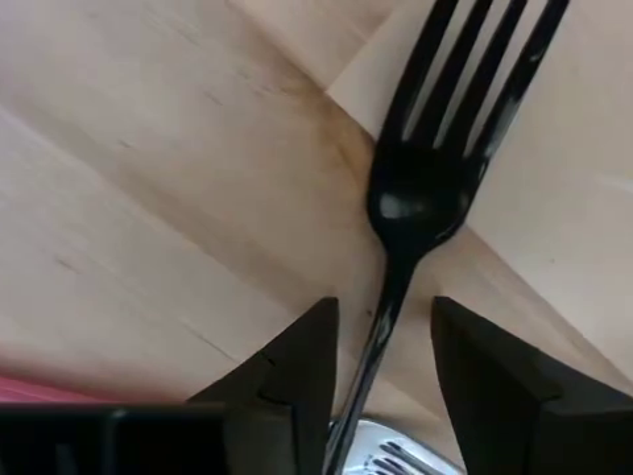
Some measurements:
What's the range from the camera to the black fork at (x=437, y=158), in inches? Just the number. 3.4
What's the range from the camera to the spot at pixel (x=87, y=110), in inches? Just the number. 3.4
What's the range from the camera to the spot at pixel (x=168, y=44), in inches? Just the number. 3.2
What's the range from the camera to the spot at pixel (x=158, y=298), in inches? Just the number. 4.0
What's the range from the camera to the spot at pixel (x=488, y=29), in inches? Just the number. 3.1
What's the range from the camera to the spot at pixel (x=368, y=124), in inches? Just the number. 3.4
